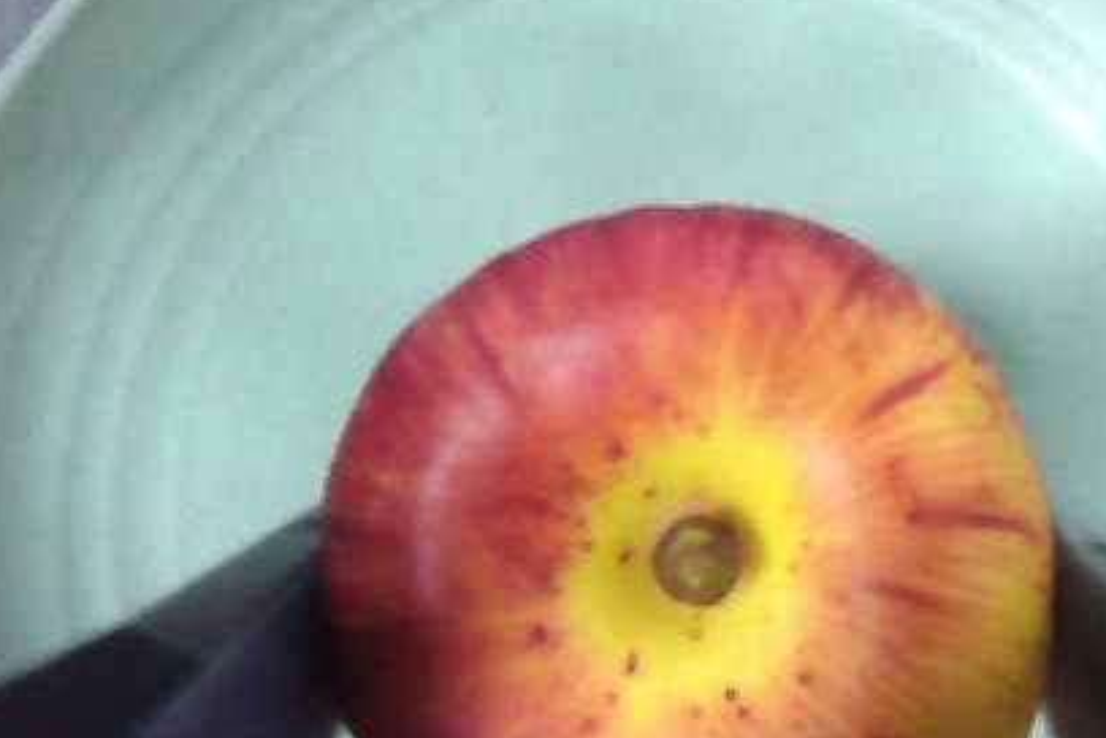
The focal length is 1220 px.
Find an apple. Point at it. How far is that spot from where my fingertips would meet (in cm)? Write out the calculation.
Where the fingertips would meet: at (698, 517), depth ~ 13.4 cm
Apple: at (687, 527), depth ~ 10.1 cm
Ahead = object depth - fingertip depth = 10.1 - 13.4 = -3.3 cm
Right of the fingertips ~ -0.1 cm
Down from the fingertips ~ -0.6 cm
Total distance = sqrt(ahead**2 + right**2 + down**2) = sqrt((-3.3)**2 + (-0.1)**2 + (-0.6)**2) = 3.4 cm
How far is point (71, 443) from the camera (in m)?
0.177
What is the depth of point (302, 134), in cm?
18.7
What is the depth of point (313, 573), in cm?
10.9
